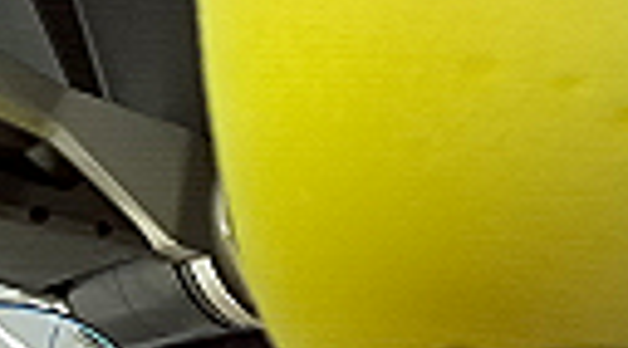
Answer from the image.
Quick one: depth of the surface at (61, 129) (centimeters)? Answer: 21.5 cm
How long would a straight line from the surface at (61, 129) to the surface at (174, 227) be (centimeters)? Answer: 7.4 cm
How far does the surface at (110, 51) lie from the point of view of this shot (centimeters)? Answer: 42.1 cm
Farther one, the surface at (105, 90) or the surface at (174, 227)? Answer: The surface at (105, 90)
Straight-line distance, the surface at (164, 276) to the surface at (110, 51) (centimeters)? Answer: 27.0 cm
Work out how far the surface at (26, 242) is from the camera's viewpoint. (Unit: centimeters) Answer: 23.0 cm
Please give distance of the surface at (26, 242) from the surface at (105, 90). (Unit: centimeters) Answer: 24.0 cm
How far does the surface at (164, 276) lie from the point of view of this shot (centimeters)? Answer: 25.7 cm
